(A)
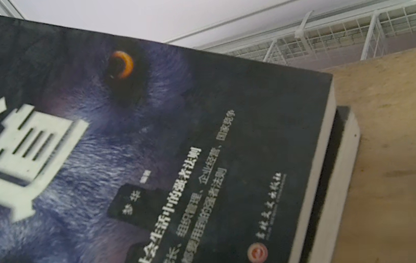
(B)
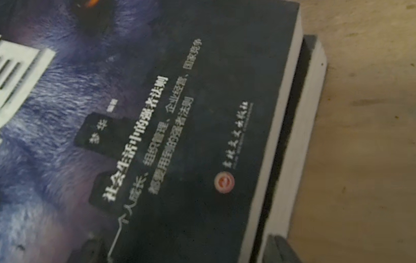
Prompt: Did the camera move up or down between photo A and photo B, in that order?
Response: Down.

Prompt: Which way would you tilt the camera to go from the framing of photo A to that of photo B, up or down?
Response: Down.

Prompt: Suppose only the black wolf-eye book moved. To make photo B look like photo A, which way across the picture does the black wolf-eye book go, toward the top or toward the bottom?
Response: Toward the bottom.

